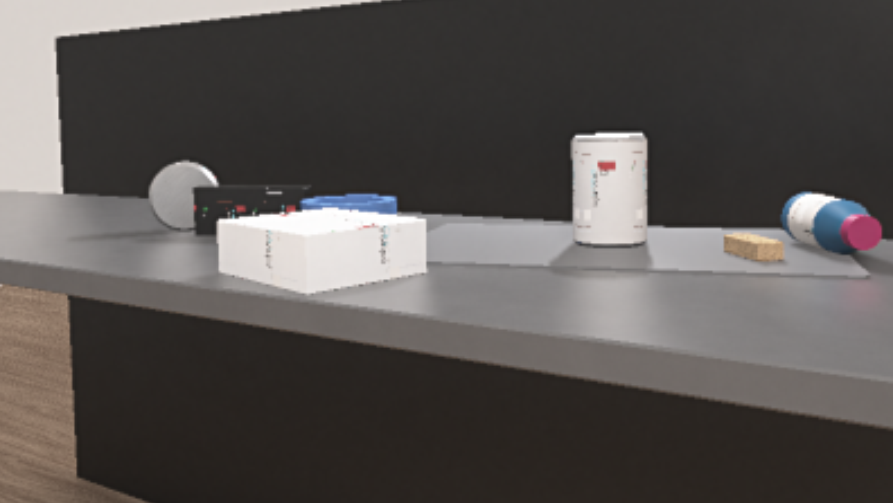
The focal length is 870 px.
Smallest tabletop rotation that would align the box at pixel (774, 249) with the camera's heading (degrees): 12 degrees
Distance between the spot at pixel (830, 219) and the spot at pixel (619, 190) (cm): 19 cm
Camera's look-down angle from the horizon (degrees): 9 degrees
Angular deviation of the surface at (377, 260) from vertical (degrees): 0 degrees
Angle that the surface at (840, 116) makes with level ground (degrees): 90 degrees
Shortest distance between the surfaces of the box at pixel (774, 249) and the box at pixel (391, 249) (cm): 29 cm
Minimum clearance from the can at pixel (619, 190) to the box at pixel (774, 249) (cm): 8 cm
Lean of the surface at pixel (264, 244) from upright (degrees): 0 degrees
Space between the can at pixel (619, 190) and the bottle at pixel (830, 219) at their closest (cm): 13 cm
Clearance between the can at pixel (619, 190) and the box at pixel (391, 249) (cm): 19 cm
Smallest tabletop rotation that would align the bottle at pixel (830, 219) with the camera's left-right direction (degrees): 88 degrees
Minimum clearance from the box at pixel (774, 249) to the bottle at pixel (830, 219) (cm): 4 cm
